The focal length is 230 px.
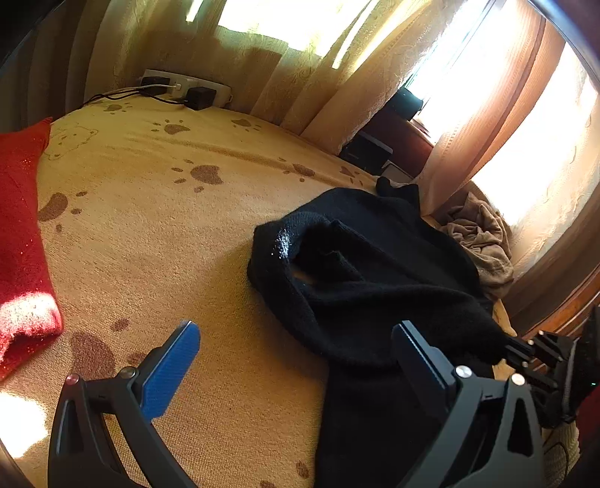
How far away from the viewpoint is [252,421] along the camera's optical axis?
11.5 centimetres

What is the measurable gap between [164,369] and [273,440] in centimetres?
9.1

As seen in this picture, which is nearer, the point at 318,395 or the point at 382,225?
the point at 318,395

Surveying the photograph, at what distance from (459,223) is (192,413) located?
645 mm

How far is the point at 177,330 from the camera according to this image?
90 mm

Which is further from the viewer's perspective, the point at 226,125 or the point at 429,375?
the point at 226,125

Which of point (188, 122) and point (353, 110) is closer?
point (188, 122)

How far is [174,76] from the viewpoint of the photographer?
0.336 m

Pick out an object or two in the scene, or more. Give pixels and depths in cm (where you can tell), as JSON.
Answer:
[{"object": "red cushion", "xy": [23, 244]}, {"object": "black knitted garment", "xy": [360, 270]}, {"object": "curtains", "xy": [300, 75], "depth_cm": 34.3}, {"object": "power strip", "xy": [184, 88], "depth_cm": 32.9}, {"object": "yellow paw-print bedspread", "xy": [158, 225], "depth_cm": 17.2}]

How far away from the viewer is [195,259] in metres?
0.171

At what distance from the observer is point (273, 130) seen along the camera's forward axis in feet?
1.374

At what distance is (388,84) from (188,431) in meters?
0.511

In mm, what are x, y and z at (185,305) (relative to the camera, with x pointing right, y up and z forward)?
(-76, -34, 145)

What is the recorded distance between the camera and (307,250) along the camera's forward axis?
21.9cm

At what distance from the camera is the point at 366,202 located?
1.149 feet

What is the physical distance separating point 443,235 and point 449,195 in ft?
0.581

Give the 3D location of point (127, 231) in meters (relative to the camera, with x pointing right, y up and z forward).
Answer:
(-0.139, 0.020, 0.153)

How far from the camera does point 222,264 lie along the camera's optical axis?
0.591 ft
